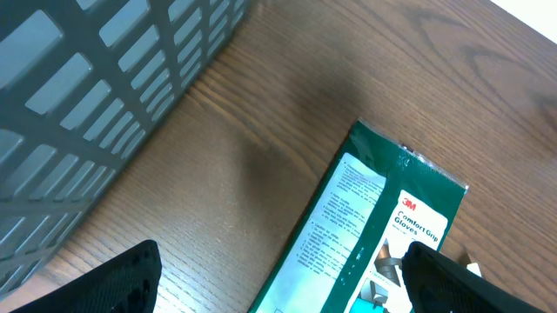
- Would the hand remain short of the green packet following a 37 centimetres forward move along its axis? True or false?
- false
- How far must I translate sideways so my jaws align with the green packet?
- With respect to the gripper tips, the lateral displacement of the green packet is 10.6 centimetres right.
